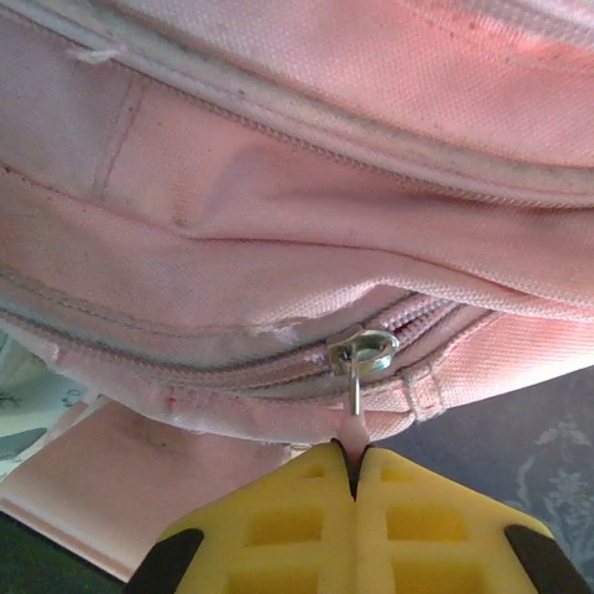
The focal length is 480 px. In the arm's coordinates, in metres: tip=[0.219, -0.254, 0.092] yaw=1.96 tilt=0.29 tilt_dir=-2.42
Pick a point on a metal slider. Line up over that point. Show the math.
Metal slider: at (361, 353)
Spot straight below the gripper: (356, 458)
Error right in the picture ≈ 0.001 m
Error up in the picture ≈ 0.024 m
Picture right, in the arm's axes = (cos(yaw), sin(yaw)) = (cos(1.96), sin(1.96)) = (-0.379, 0.925)
Picture up, in the arm's axes = (-sin(yaw), cos(yaw)) = (-0.925, -0.379)
Move = error right × picture right + error up × picture up = 0.001 × (-0.379, 0.925) + 0.024 × (-0.925, -0.379) = (-0.023, -0.008) m
Target = tip + move = (0.219, -0.254) + (-0.023, -0.008) = (0.196, -0.262) m
Distance to move = √((-0.023)² + (-0.008)²) = 0.024 m
Lined up before moving (within 0.02 m)? 0.024 ≥ 0.02, so no
